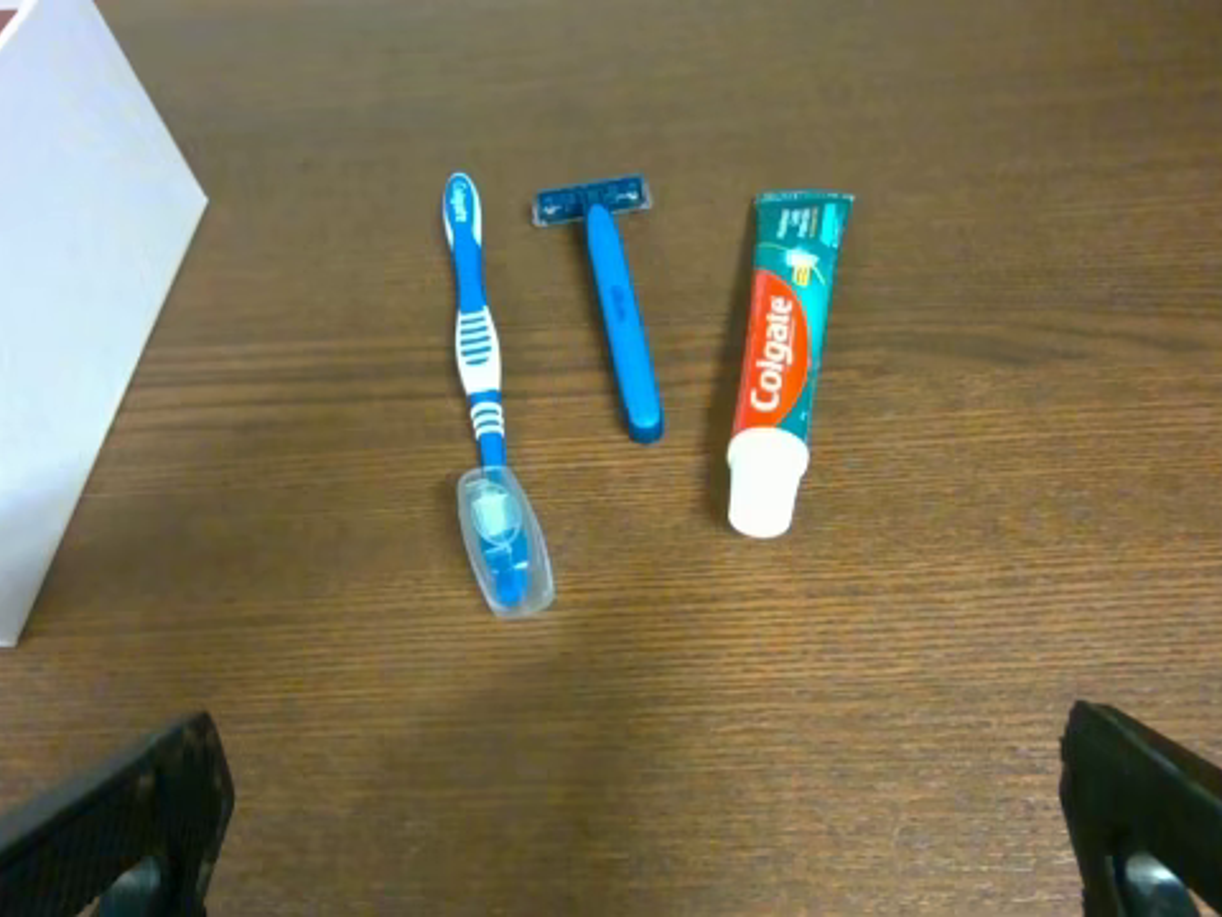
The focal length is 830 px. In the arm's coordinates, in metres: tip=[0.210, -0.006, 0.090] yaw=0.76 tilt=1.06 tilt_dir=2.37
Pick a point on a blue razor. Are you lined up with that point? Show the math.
Blue razor: pixel (617, 304)
Spot straight below the gripper: (651, 895)
Offset right in the image ≈ -0.008 m
Offset up in the image ≈ 0.166 m
Image right, in the arm's axes = (cos(yaw), sin(yaw)) = (cos(0.76), sin(0.76)) = (0.725, 0.689)
Image up, in the arm's axes = (-sin(yaw), cos(yaw)) = (-0.689, 0.725)
Move = offset right · image right + offset up · image up = -0.008 · (0.725, 0.689) + 0.166 · (-0.689, 0.725) = (-0.120, 0.115) m
Target = tip + move = (0.210, -0.006) + (-0.120, 0.115) = (0.090, 0.109) m
Length of the move = √((-0.120)² + 0.115²) = 0.166 m
Lined up (within 0.02 m)? 0.166 ≥ 0.02, so no
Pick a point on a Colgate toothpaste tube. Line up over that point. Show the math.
Colgate toothpaste tube: pixel (777, 357)
Spot straight below the gripper: (651, 895)
Offset right in the image ≈ 0.038 m
Offset up in the image ≈ 0.133 m
Image right, in the arm's axes = (cos(yaw), sin(yaw)) = (cos(0.76), sin(0.76)) = (0.725, 0.689)
Image up, in the arm's axes = (-sin(yaw), cos(yaw)) = (-0.689, 0.725)
Move = offset right · image right + offset up · image up = 0.038 · (0.725, 0.689) + 0.133 · (-0.689, 0.725) = (-0.064, 0.123) m
Target = tip + move = (0.210, -0.006) + (-0.064, 0.123) = (0.146, 0.117) m
Length of the move = √((-0.064)² + 0.123²) = 0.139 m
Lined up to begin with (within 0.02 m)? 0.139 ≥ 0.02, so no
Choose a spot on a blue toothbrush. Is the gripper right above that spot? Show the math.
Blue toothbrush: pixel (482, 396)
Spot straight below the gripper: (651, 895)
Offset right in the image ≈ -0.049 m
Offset up in the image ≈ 0.135 m
Image right, in the arm's axes = (cos(yaw), sin(yaw)) = (cos(0.76), sin(0.76)) = (0.725, 0.689)
Image up, in the arm's axes = (-sin(yaw), cos(yaw)) = (-0.689, 0.725)
Move = offset right · image right + offset up · image up = -0.049 · (0.725, 0.689) + 0.135 · (-0.689, 0.725) = (-0.129, 0.064) m
Target = tip + move = (0.210, -0.006) + (-0.129, 0.064) = (0.081, 0.058) m
Length of the move = √((-0.129)² + 0.064²) = 0.144 m
Lined up (within 0.02 m)? 0.144 ≥ 0.02, so no
